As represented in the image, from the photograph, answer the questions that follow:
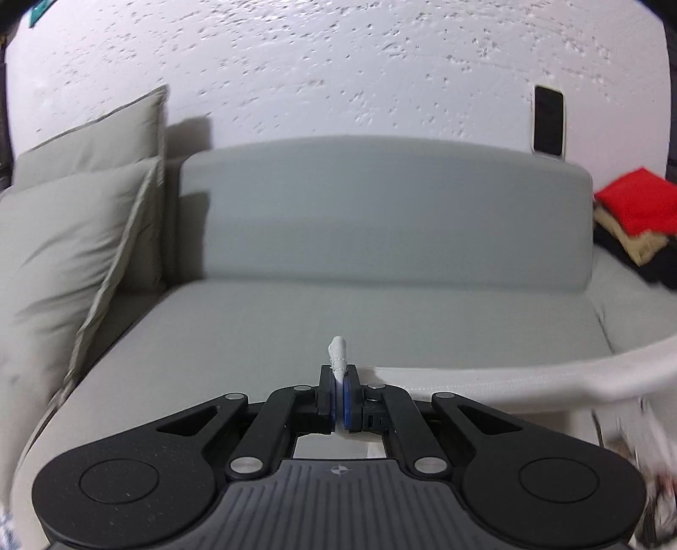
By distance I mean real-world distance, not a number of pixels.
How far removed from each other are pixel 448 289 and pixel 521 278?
158 mm

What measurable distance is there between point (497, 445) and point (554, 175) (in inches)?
24.10

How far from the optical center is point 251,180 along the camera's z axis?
0.572 meters

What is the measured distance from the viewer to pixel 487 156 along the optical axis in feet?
1.613

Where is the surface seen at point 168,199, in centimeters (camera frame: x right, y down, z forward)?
(-39.6, -22.9, 60.7)

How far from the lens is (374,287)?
51.5 centimetres

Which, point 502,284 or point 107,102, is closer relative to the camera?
point 502,284

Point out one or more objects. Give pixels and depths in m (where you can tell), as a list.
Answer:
- white garment [529,383]
- grey sofa seat [339,322]: 0.439 m
- dark phone [549,122]: 0.491 m

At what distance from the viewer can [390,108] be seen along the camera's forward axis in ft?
1.847

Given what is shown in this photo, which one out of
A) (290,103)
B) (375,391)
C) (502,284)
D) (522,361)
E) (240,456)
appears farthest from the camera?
(290,103)

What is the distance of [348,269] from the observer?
1.883 ft

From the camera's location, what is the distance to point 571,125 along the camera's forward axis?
19.17 inches

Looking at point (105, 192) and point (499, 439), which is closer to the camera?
point (499, 439)

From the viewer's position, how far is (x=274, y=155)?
55.7 cm

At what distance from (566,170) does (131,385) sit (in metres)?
0.817

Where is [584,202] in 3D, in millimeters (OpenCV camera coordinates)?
(474, -195, 470)

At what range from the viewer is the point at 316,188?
0.554 m

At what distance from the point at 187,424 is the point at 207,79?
0.794m
